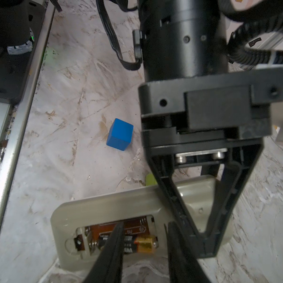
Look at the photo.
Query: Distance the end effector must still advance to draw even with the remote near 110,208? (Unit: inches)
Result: 0.8 inches
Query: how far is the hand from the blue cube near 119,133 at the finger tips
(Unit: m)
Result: 0.149 metres
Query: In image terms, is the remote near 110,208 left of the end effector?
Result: yep
